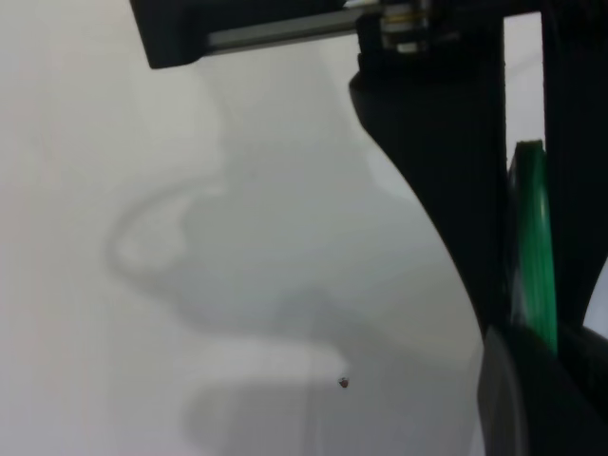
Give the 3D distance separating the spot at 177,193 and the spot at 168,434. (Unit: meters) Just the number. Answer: 0.114
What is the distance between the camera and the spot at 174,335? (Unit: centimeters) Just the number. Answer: 27.2
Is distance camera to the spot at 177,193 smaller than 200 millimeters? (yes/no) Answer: no
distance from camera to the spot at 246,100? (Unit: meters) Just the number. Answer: 0.309
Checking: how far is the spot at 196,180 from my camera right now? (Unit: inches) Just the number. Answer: 11.6
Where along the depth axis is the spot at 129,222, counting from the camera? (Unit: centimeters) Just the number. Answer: 28.5
